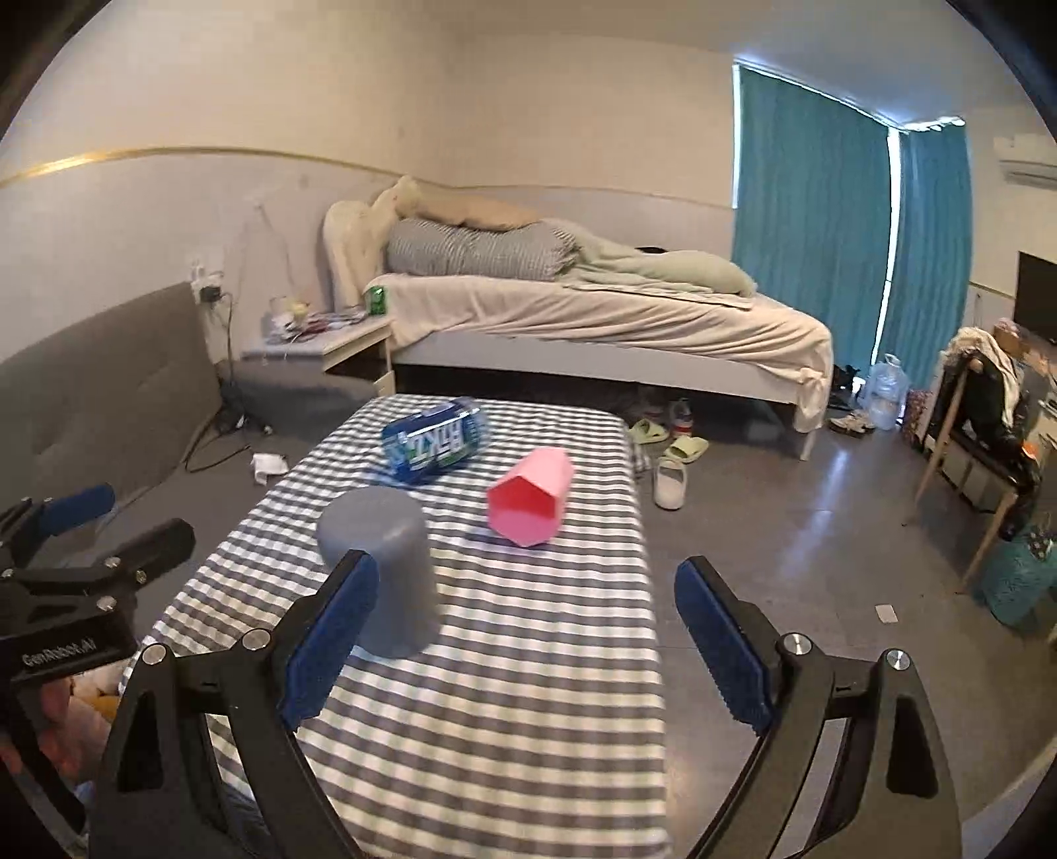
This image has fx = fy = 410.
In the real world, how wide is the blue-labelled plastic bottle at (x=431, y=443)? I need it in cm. 6.7 centimetres
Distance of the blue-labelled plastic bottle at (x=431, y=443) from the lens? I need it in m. 0.409 metres
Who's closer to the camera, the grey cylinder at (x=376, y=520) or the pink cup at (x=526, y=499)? The grey cylinder
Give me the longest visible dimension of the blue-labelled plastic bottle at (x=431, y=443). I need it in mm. 118 millimetres
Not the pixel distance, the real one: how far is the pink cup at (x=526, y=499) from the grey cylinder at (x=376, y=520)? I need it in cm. 14.2 centimetres
